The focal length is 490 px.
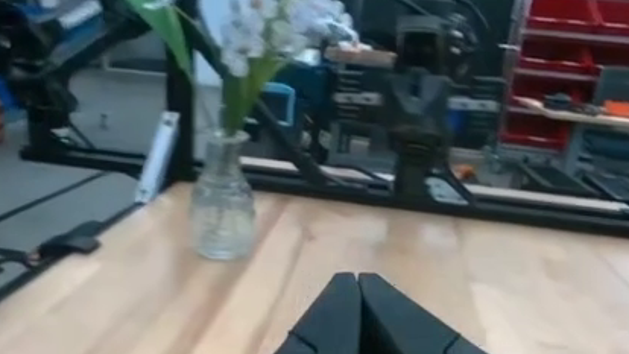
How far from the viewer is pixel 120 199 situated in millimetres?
673

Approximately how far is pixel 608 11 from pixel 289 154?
4179 mm

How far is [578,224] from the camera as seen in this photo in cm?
69.9

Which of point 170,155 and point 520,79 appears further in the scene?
point 520,79

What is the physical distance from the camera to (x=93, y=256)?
0.51m

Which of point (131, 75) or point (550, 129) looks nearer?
point (550, 129)

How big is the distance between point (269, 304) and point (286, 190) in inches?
12.61

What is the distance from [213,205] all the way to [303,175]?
0.841 feet

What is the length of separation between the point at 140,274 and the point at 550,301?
16.44 inches

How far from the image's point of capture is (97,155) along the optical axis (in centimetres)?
80.0

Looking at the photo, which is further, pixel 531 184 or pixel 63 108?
pixel 531 184

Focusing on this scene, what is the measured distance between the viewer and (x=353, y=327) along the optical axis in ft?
0.25

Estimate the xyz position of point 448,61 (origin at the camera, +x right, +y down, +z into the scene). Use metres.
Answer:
(0.146, -0.125, 0.546)

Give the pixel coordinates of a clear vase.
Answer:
(224, 199)

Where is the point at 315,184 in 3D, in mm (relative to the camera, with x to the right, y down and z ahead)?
(1, 12, 750)

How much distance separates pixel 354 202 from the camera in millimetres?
742

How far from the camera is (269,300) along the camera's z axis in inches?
18.00

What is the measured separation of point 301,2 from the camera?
0.44 meters
